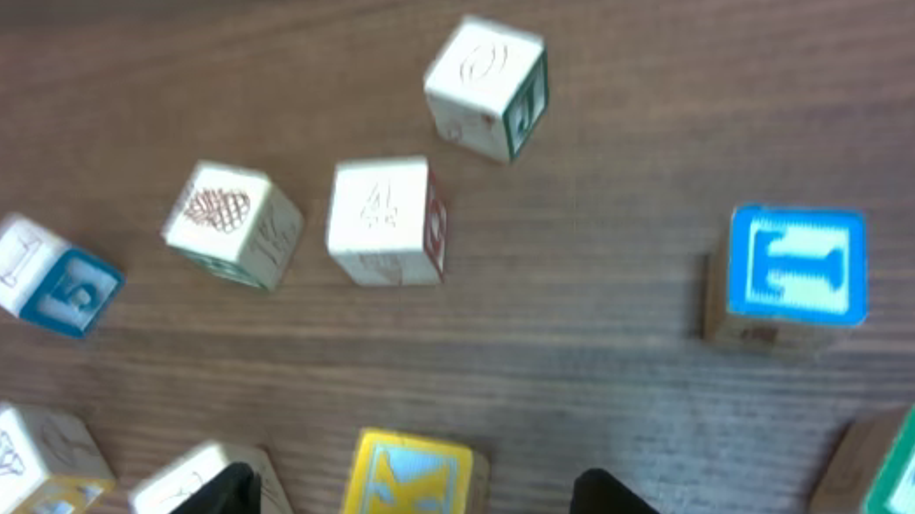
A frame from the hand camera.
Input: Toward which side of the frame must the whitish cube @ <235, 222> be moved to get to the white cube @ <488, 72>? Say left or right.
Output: right
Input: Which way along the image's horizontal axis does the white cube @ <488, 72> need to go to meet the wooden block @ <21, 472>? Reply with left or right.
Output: left
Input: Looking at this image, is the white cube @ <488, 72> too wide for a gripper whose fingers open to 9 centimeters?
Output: no
